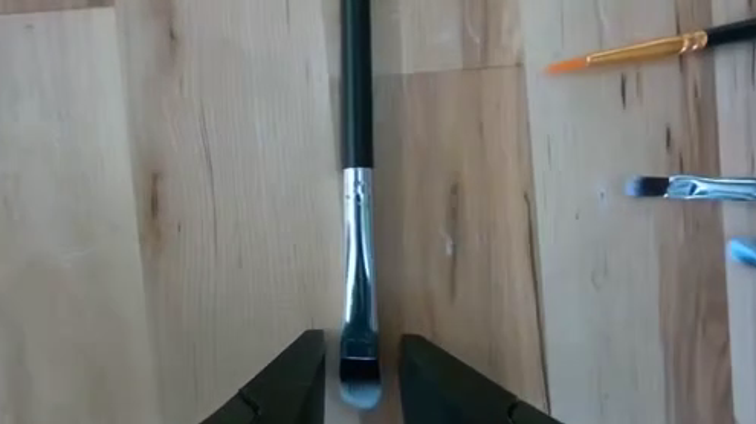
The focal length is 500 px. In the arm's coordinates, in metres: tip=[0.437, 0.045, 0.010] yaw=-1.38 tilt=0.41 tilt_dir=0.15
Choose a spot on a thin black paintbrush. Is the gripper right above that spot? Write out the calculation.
Thin black paintbrush: at (358, 337)
Where the gripper would land: (364, 364)
Offset right in the image ~ -0.003 m
Offset up in the image ~ 0.007 m
Image right, in the arm's axes = (cos(yaw), sin(yaw)) = (cos(-1.38), sin(-1.38)) = (0.190, -0.982)
Image up, in the arm's axes = (-sin(yaw), cos(yaw)) = (0.982, 0.190)
Move = offset right * image right + offset up * image up = -0.003 * (0.190, -0.982) + 0.007 * (0.982, 0.190) = (0.006, 0.004) m
Target = tip + move = (0.437, 0.045) + (0.006, 0.004) = (0.443, 0.049) m
Distance to move = sqrt(0.006**2 + 0.004**2) = 0.007 m
Lined up (within 0.02 m)? 0.007 < 0.02, so yes
